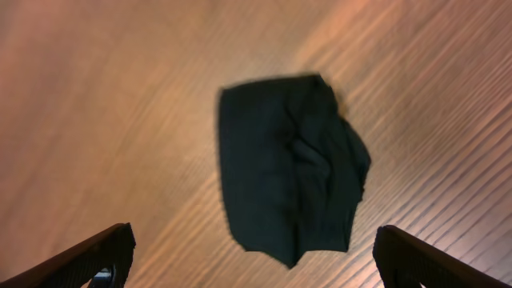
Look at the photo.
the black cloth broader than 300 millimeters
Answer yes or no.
no
